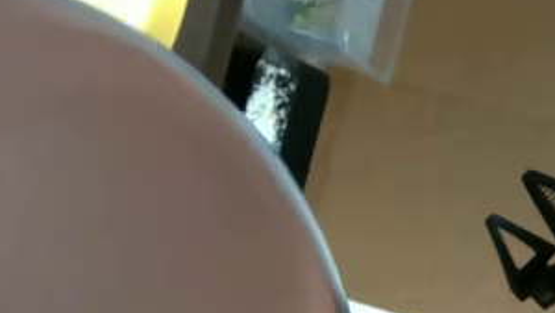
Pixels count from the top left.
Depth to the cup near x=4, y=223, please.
12.1 cm.
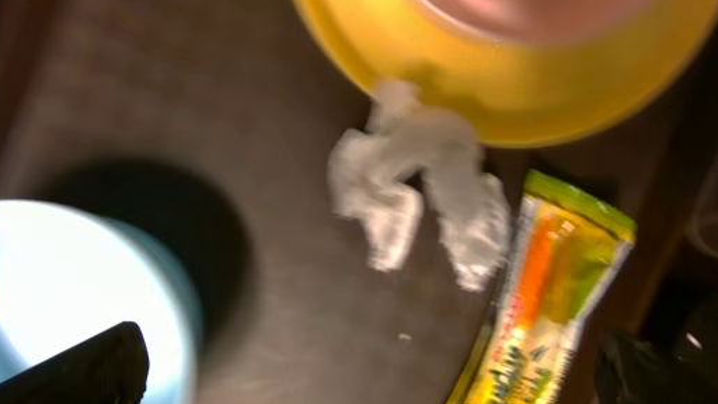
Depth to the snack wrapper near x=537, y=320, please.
19.6 cm.
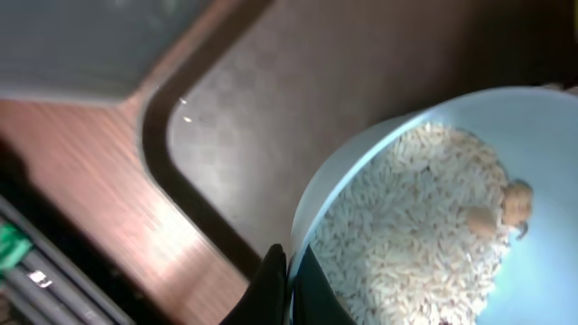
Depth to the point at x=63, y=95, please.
15.1 cm.
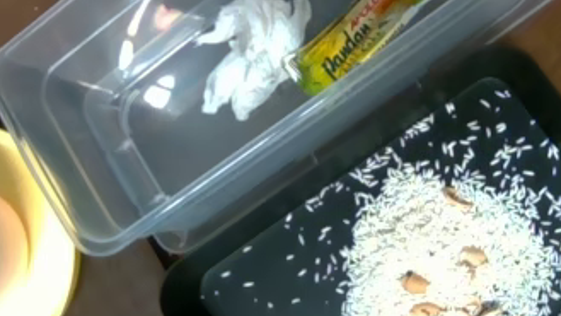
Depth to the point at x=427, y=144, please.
35.1 cm.
